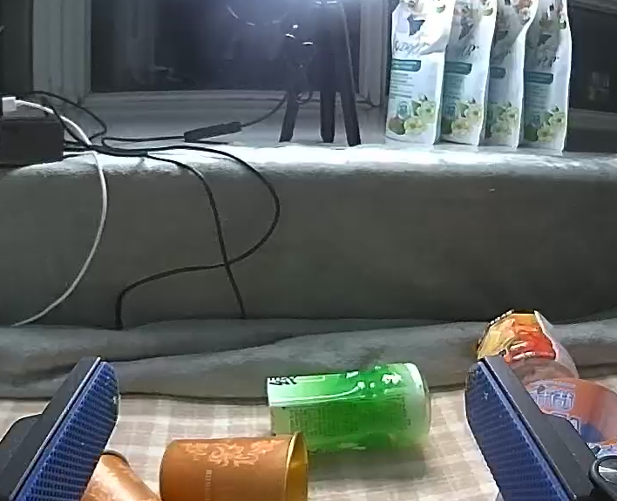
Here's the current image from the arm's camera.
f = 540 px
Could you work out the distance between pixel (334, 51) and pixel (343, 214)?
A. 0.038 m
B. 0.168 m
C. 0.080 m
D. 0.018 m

B

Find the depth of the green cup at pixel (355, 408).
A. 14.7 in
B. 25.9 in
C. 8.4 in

A

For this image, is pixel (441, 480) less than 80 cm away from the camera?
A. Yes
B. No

A

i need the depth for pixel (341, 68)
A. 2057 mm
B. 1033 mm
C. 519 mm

C

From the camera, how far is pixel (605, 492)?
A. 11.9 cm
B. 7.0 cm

B

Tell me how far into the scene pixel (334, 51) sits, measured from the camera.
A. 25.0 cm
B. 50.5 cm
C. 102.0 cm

B

